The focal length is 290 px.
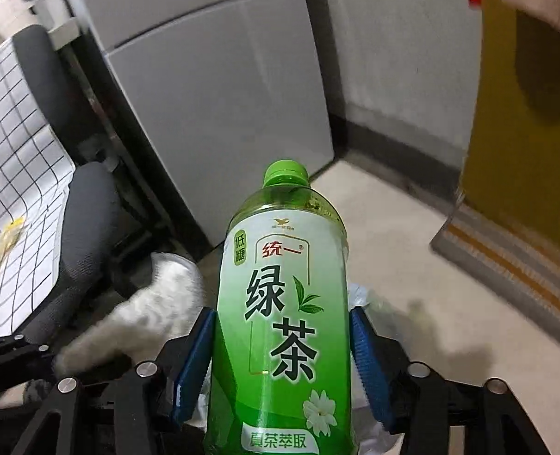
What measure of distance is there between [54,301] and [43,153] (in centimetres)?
36.5

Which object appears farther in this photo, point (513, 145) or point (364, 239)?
point (364, 239)

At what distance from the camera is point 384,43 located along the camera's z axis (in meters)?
0.58

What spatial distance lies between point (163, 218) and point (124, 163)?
0.710ft

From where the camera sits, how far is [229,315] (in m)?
0.10

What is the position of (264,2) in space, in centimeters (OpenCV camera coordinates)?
(-3.6, -51.0, 49.7)

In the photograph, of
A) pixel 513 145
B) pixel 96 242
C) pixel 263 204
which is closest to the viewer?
pixel 263 204

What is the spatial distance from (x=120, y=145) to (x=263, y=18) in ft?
1.51

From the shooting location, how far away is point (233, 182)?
72.4 cm

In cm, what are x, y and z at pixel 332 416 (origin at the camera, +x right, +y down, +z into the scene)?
(1.7, 6.1, 7.7)

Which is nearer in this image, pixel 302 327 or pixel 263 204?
pixel 302 327

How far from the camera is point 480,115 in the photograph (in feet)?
1.51

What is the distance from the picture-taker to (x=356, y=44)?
64.7cm

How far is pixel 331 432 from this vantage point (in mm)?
73

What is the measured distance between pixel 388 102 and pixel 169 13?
0.60 meters

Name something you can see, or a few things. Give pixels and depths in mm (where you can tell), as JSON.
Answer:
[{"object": "yellow-brown board", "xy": [555, 159]}, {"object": "cloth", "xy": [148, 307]}, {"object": "green tea bottle", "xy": [282, 344], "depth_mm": 89}]

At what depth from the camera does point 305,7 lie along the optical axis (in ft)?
1.84

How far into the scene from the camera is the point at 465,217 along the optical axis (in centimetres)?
67.7
